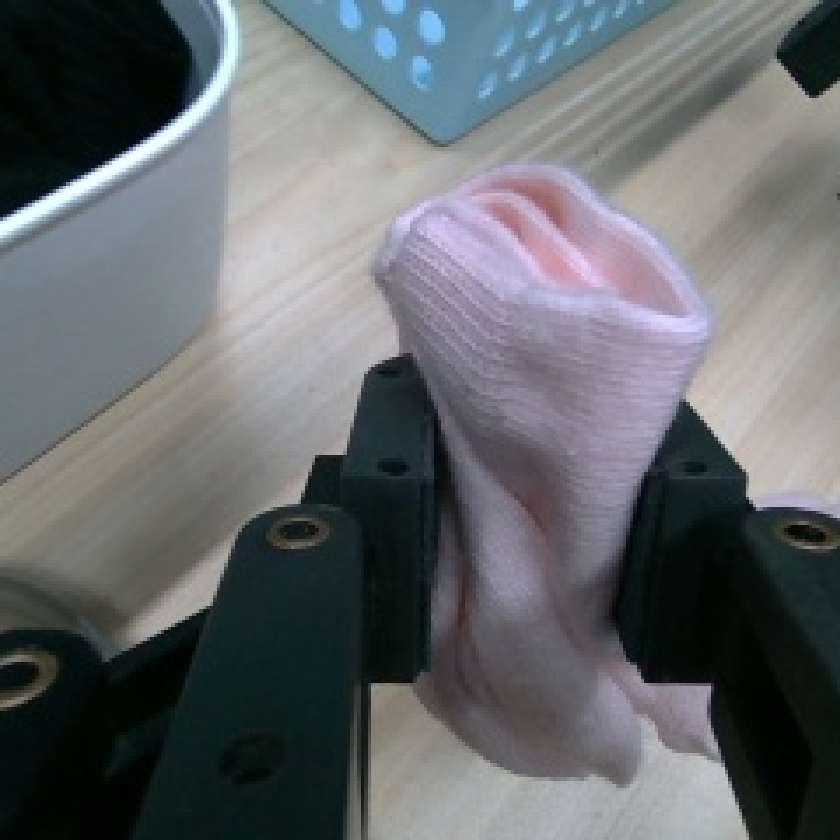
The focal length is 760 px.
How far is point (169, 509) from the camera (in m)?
0.172
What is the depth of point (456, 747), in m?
0.164
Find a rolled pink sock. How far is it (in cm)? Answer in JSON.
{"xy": [540, 400], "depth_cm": 8.0}
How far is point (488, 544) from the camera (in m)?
0.089
